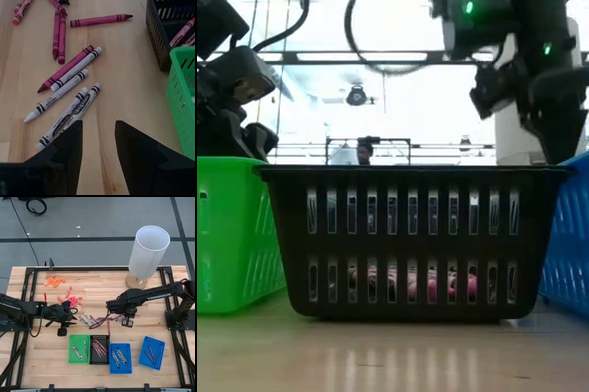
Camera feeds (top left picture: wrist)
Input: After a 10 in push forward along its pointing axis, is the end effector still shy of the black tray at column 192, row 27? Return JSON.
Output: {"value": false}
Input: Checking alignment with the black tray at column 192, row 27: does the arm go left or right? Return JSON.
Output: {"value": "right"}
